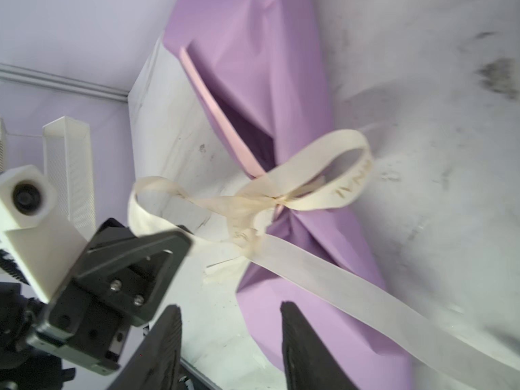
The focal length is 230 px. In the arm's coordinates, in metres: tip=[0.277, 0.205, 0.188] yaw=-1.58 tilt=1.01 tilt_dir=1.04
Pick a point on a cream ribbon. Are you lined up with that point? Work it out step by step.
Cream ribbon: pixel (313, 269)
Where the gripper would land, going straight down: (364, 251)
Offset right in the picture ~ -0.023 m
Offset up in the picture ~ -0.012 m
Picture right, in the arm's axes = (cos(yaw), sin(yaw)) = (cos(-1.58), sin(-1.58)) = (-0.009, -1.000)
Picture up, in the arm's axes = (-sin(yaw), cos(yaw)) = (1.000, -0.009)
Move = offset right * picture right + offset up * picture up = -0.023 * (-0.009, -1.000) + (-0.012) * (1.000, -0.009) = (-0.012, 0.023) m
Goal = tip + move = (0.277, 0.205) + (-0.012, 0.023) = (0.265, 0.228) m
Length of the move = sqrt((-0.012)**2 + 0.023**2) = 0.026 m
Lined up (within 0.02 m)? 0.026 >= 0.02, so no
